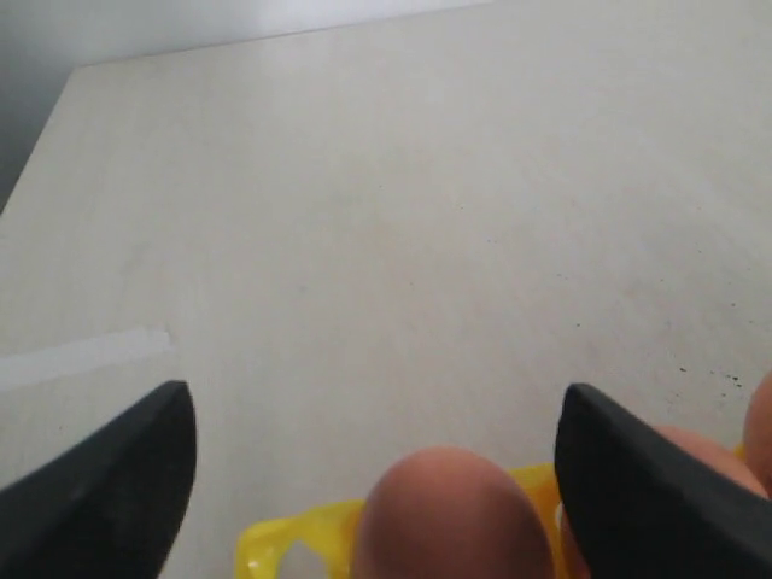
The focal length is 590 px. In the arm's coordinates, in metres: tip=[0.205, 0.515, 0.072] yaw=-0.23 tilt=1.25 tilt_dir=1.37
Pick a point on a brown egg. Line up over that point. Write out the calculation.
Brown egg: at (440, 513)
Going straight down, the gripper lands at: (385, 456)
Offset right in the image ~ 0.010 m
Offset up in the image ~ -0.017 m
Image right, in the arm's axes = (cos(yaw), sin(yaw)) = (cos(-0.23), sin(-0.23)) = (0.974, -0.228)
Image up, in the arm's axes = (-sin(yaw), cos(yaw)) = (0.228, 0.974)
Move = offset right * image right + offset up * image up = 0.010 * (0.974, -0.228) + (-0.017) * (0.228, 0.974) = (0.006, -0.019) m
Goal = tip + move = (0.205, 0.515) + (0.006, -0.019) = (0.211, 0.496) m
Length of the move = sqrt(0.006**2 + (-0.019)**2) = 0.01992 m
Lined up before the move (within 0.02 m)? 0.01992 < 0.02, so yes
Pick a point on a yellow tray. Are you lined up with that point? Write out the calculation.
Yellow tray: at (272, 549)
Going straight down, the gripper lands at: (385, 456)
Offset right in the image ~ -0.032 m
Offset up in the image ~ -0.001 m
Image right, in the arm's axes = (cos(yaw), sin(yaw)) = (cos(-0.23), sin(-0.23)) = (0.974, -0.228)
Image up, in the arm's axes = (-sin(yaw), cos(yaw)) = (0.228, 0.974)
Move = offset right * image right + offset up * image up = -0.032 * (0.974, -0.228) + (-0.001) * (0.228, 0.974) = (-0.031, 0.006) m
Goal = tip + move = (0.205, 0.515) + (-0.031, 0.006) = (0.174, 0.521) m
Length of the move = sqrt((-0.031)**2 + 0.006**2) = 0.032 m
Lined up (within 0.02 m)? 0.032 >= 0.02, so no
